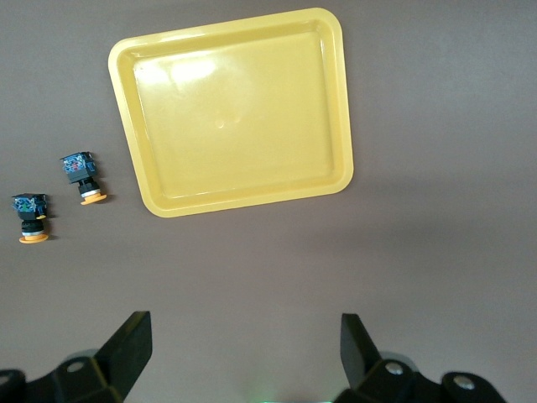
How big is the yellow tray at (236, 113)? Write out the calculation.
Actual span ≈ 33.4 cm
Edge pixels: (124, 130), (347, 97)
Span in the image = √((347 − 124)² + (130 − 97)²) = 225 px
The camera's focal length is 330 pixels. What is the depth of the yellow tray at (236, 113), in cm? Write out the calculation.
Distance from the camera = focal length × actual span ÷ span in the image = 330 × 33.4 ÷ 225 = 49.0 cm
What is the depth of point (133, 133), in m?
0.482
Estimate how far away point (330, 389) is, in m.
0.641
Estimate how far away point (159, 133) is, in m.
0.509
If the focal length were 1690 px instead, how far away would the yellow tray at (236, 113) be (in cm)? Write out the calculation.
Distance from the camera = focal length × actual span ÷ span in the image = 1690 × 33.4 ÷ 225 = 250.9 cm
